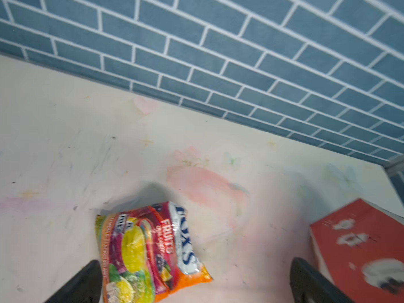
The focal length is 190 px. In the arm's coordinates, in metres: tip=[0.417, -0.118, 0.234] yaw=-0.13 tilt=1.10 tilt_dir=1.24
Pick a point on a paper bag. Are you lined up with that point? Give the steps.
Paper bag: at (388, 251)
Where the gripper would land if lowered straight down: (139, 286)
Gap right in the picture ≈ 0.279 m
Gap up in the picture ≈ 0.030 m
Picture right, in the arm's axes = (cos(yaw), sin(yaw)) = (cos(-0.13), sin(-0.13)) = (0.992, -0.130)
Picture up, in the arm's axes = (-sin(yaw), cos(yaw)) = (0.130, 0.992)
Move = gap right · picture right + gap up · picture up = 0.279 · (0.992, -0.130) + 0.030 · (0.130, 0.992) = (0.281, -0.007) m
Goal = tip + move = (0.417, -0.118) + (0.281, -0.007) = (0.698, -0.125) m
Distance to move = √(0.281² + (-0.007)²) = 0.281 m
Lined up (within 0.02 m)? 0.281 ≥ 0.02, so no
